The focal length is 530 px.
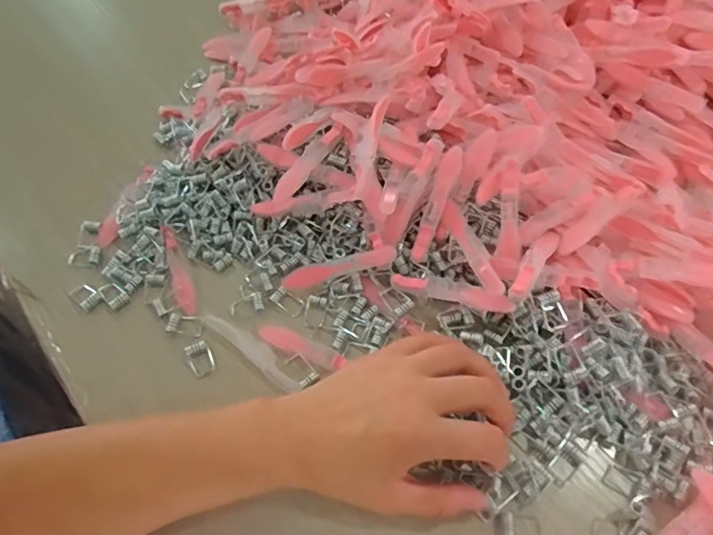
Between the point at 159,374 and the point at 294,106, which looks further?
the point at 294,106

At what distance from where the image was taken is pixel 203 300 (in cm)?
38.1

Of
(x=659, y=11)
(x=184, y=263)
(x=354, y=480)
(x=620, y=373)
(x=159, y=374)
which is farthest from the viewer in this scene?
(x=659, y=11)

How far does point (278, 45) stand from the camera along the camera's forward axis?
1.676ft

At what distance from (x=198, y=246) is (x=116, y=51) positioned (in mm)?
589

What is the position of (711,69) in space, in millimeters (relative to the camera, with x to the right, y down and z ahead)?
(275, -153, 423)

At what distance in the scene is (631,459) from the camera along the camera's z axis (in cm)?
31.2

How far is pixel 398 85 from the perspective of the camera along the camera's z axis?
413 millimetres

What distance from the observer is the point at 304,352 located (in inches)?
13.96

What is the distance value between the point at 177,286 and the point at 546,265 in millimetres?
254

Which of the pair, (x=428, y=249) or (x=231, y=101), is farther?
(x=231, y=101)

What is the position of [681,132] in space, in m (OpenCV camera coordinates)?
(0.252, -0.104, 0.421)

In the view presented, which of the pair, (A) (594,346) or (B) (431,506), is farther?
(A) (594,346)

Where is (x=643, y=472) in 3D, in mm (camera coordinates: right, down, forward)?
(162, 116, 307)

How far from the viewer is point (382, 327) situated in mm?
358

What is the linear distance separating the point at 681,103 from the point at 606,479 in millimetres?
303

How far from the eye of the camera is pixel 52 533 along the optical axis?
26.5cm

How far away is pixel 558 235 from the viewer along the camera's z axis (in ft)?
1.17

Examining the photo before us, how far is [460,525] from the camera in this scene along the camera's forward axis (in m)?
0.30

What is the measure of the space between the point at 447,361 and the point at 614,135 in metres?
0.25

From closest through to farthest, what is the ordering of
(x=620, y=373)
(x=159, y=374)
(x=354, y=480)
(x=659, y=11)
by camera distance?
(x=354, y=480), (x=620, y=373), (x=159, y=374), (x=659, y=11)

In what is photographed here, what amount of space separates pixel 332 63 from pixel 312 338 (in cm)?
22.5

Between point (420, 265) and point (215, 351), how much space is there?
15.3 centimetres
